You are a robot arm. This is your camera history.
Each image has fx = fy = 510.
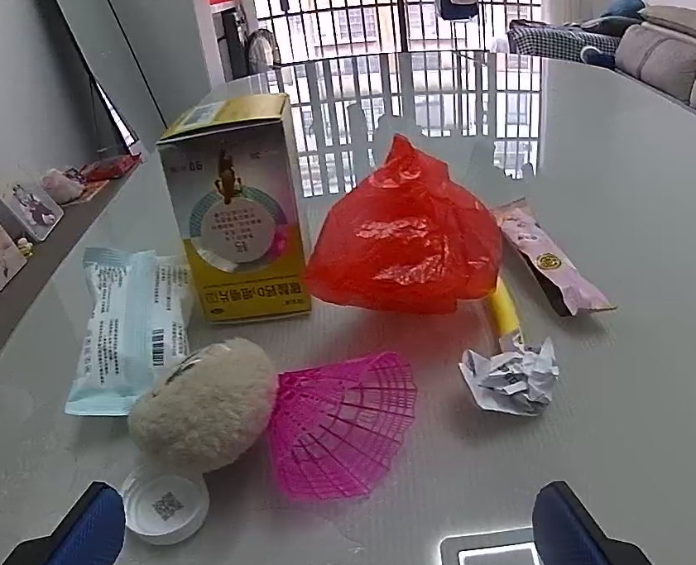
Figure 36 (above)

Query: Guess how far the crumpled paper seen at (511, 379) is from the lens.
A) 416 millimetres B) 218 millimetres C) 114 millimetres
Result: B
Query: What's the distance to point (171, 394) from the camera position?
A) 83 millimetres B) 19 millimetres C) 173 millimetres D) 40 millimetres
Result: C
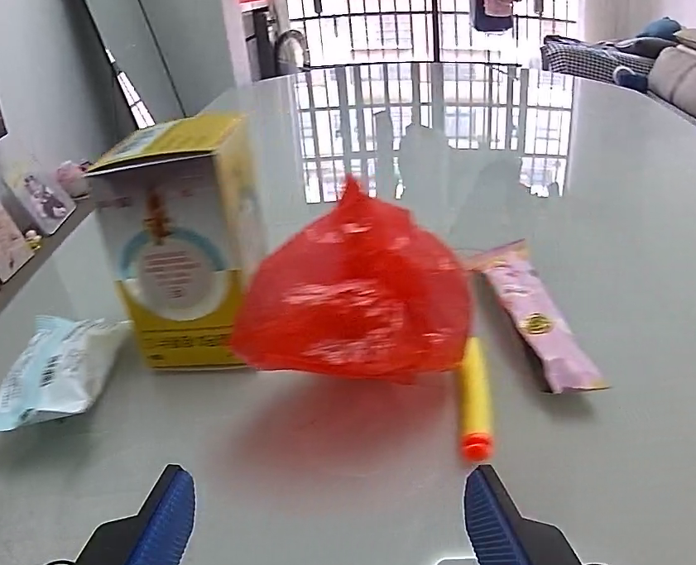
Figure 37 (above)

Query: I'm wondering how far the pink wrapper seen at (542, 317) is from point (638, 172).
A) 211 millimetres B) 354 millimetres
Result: B
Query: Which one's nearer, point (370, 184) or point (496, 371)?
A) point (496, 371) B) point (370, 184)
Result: A
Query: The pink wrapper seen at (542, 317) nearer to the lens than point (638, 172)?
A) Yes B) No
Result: A
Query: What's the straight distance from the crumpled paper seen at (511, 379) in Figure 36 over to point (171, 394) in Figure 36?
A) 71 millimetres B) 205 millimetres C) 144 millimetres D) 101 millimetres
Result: C
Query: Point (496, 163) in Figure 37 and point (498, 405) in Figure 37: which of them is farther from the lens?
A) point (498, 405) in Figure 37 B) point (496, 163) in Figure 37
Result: B
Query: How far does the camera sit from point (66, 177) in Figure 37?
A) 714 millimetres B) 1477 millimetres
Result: B
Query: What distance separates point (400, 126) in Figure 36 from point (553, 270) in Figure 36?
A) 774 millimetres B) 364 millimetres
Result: B
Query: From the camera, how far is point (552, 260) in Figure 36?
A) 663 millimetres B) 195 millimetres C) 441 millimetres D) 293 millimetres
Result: D
